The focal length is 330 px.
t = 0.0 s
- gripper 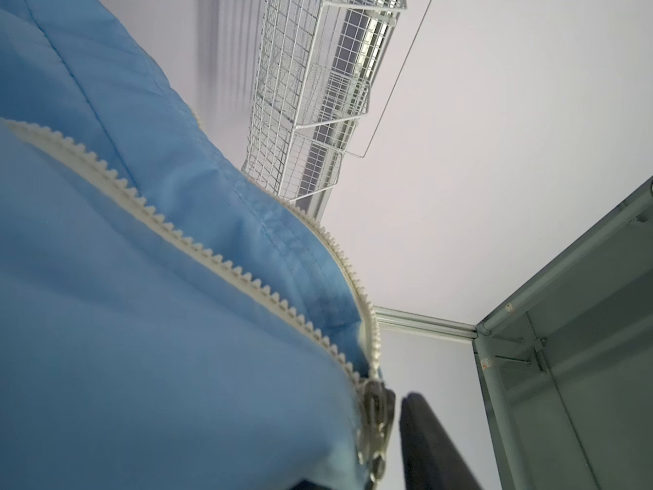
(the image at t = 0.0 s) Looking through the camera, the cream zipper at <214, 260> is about 88 millimeters away.
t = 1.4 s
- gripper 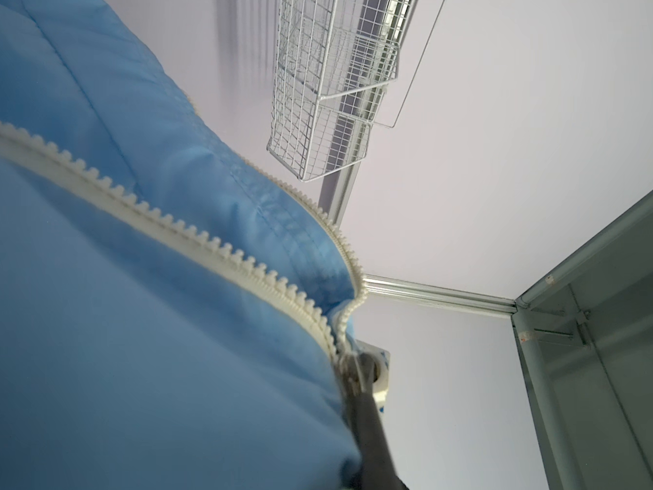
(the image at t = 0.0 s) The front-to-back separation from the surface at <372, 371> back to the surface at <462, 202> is 505 millimeters.
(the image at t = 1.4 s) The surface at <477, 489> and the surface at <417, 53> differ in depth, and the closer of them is the surface at <417, 53>.
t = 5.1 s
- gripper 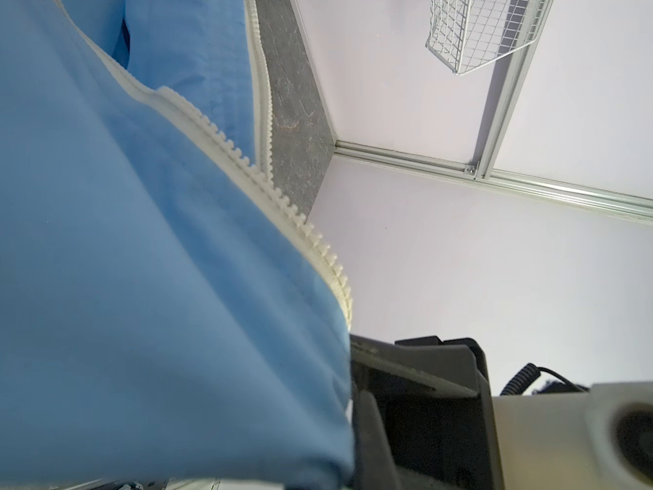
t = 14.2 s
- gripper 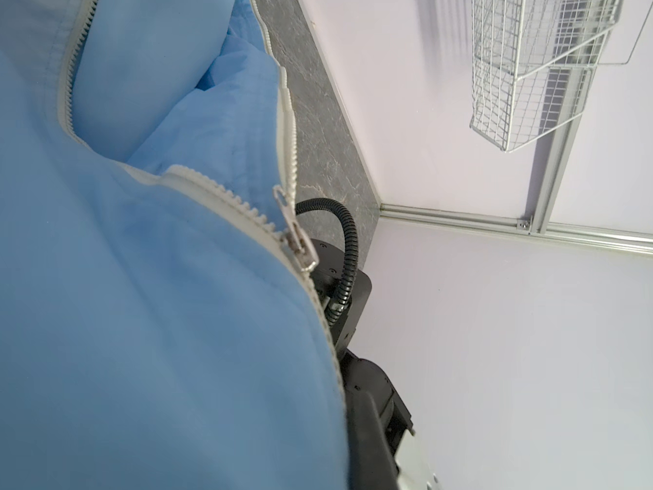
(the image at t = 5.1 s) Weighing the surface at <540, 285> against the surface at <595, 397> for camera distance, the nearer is the surface at <595, 397>.
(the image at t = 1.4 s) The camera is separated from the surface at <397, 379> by 755 millimeters.
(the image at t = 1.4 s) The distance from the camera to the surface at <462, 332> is 843 millimeters.
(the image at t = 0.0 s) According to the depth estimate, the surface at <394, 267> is 751 millimeters from the camera.
